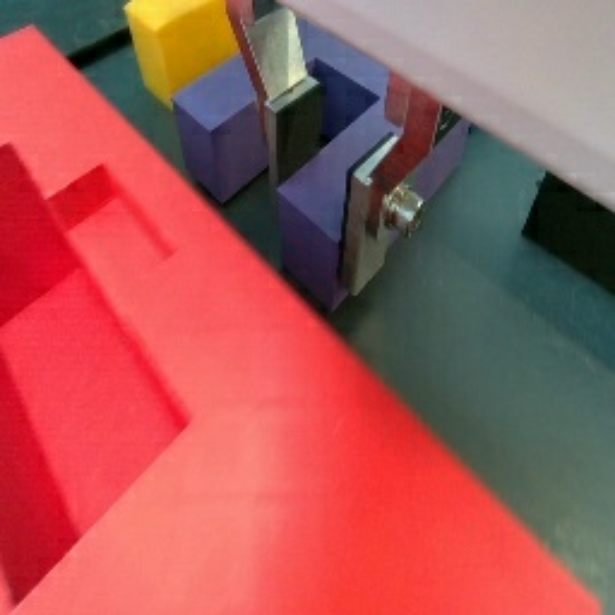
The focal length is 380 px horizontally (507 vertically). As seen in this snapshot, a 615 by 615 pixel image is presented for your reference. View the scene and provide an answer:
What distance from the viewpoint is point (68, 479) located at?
0.112 m

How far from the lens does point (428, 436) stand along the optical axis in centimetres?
6.8

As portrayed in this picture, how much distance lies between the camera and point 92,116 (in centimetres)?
12.3

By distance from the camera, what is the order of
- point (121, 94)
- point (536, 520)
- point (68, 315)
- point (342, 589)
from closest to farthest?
point (342, 589), point (536, 520), point (68, 315), point (121, 94)

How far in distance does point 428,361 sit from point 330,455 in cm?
8.2

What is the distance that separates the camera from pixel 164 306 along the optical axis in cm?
8.5

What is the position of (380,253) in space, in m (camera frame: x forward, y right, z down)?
(0.135, 0.029, -0.015)

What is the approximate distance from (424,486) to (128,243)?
90 millimetres

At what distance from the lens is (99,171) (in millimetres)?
112

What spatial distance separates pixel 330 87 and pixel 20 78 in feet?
0.440

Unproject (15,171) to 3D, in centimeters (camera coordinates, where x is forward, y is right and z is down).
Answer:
(12.3, -9.4, -3.4)

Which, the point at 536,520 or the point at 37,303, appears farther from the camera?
the point at 37,303

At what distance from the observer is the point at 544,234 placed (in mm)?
159

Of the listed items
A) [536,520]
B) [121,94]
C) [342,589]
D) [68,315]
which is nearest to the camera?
[342,589]

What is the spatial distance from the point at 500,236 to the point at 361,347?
0.079 m

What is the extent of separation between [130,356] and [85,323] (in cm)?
2.4

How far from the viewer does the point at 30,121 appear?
12.4 centimetres

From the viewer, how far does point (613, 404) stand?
0.126 meters

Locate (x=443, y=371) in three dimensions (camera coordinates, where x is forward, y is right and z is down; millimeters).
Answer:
(135, 51, 16)

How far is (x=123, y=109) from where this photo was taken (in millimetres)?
230

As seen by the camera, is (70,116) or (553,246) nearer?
(70,116)

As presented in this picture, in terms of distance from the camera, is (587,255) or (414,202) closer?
(414,202)

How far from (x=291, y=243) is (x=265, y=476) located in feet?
0.324
